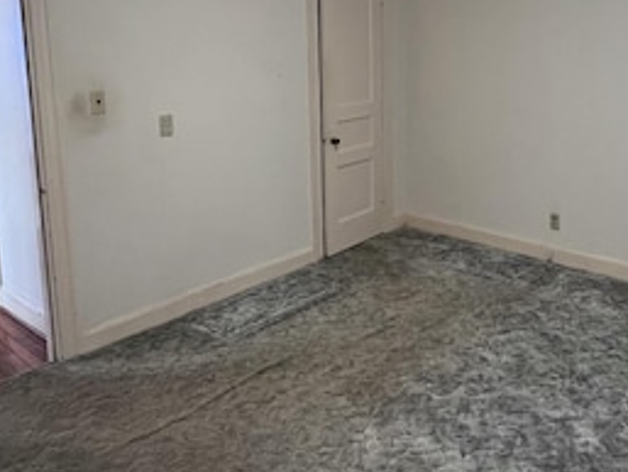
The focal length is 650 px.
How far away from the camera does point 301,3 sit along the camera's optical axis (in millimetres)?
4119

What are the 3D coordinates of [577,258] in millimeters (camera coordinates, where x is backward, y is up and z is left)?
(-4233, -149, -1796)

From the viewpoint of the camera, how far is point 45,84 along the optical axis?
323 centimetres

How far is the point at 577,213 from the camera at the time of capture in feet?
13.7

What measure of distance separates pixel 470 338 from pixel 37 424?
1.96 m

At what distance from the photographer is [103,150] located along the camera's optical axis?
138 inches

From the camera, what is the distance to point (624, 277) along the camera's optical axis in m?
3.98

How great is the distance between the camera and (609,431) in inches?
104

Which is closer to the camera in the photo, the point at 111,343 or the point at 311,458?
the point at 311,458

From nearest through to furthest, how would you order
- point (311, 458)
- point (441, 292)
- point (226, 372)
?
point (311, 458) → point (226, 372) → point (441, 292)

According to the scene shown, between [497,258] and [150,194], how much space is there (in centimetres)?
232

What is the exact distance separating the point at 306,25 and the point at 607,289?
2.55 meters

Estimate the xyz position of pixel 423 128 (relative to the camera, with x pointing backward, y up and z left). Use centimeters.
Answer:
(-498, 85, -88)

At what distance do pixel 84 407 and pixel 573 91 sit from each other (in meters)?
3.18

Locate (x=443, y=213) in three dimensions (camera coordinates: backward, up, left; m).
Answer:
(-5.05, 0.19, -1.04)

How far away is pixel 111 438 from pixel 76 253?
38.4 inches

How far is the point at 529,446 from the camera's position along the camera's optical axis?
2.63 meters

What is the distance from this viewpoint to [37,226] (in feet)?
11.8

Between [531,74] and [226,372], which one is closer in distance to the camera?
[226,372]

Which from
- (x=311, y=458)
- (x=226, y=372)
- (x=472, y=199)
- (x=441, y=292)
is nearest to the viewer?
(x=311, y=458)

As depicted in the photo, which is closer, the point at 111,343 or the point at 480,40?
the point at 111,343

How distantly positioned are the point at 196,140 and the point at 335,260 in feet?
4.52

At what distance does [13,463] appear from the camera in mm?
2896
